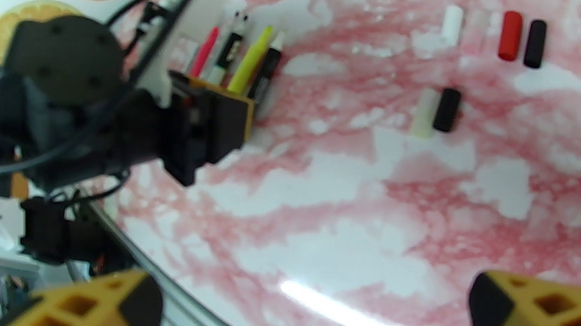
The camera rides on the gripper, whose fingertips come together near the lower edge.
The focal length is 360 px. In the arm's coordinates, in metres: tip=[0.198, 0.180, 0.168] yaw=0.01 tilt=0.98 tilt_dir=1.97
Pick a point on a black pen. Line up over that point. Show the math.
Black pen: at (259, 88)
Going straight down, the gripper lands at: (439, 276)
Gap right in the image ~ -0.150 m
Gap up in the image ~ 0.179 m
Image right, in the arm's axes = (cos(yaw), sin(yaw)) = (cos(0.01), sin(0.01)) = (1.000, 0.010)
Image up, in the arm's axes = (-sin(yaw), cos(yaw)) = (-0.010, 1.000)
Move = gap right * image right + gap up * image up = -0.150 * (1.000, 0.010) + 0.179 * (-0.010, 1.000) = (-0.152, 0.177) m
Goal = tip + move = (0.198, 0.180) + (-0.152, 0.177) = (0.046, 0.357) m
Length of the move = sqrt((-0.152)**2 + 0.177**2) = 0.233 m
Lined up before the move (within 0.02 m)? 0.233 >= 0.02, so no
